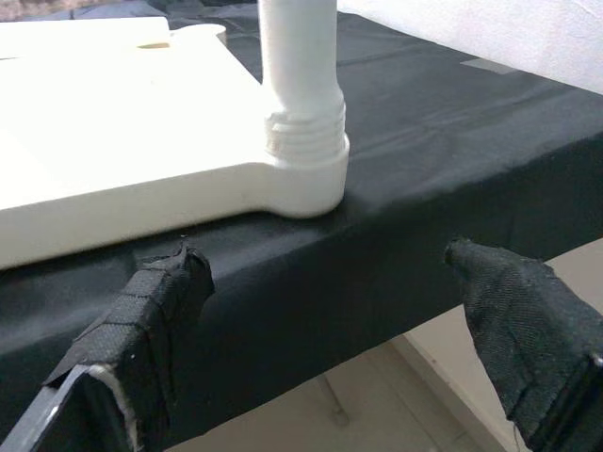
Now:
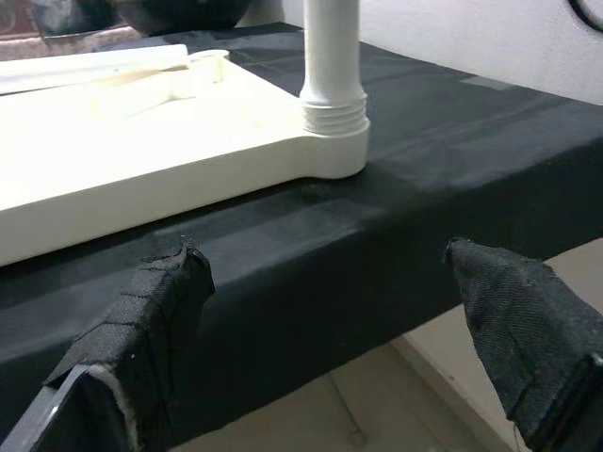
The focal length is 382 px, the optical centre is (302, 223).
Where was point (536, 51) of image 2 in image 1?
[542, 33]
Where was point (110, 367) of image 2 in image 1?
on the gripper
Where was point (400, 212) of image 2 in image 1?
[395, 207]
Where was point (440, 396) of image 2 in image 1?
[423, 378]
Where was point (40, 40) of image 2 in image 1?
out of view
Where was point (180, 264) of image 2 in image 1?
on the gripper
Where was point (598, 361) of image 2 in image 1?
on the gripper
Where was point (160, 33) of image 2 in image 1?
out of view
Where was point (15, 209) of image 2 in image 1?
out of view
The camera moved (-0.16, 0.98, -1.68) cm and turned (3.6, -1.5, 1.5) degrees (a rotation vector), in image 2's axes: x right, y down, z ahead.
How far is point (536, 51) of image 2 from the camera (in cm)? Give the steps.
Match in image 1: (542, 33)
Lens distortion: small
Without the rotation = (542, 33) rotated by (-3.6, 1.5, -1.5) degrees = (544, 53)
Parallax in x = 544 - 536 = 8 px, too small to triangulate
Depth ≈ 43.2 cm
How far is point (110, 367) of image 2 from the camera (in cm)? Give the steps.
Match in image 1: it moves with the camera, so can't triangulate
Depth ≈ 5.9 cm
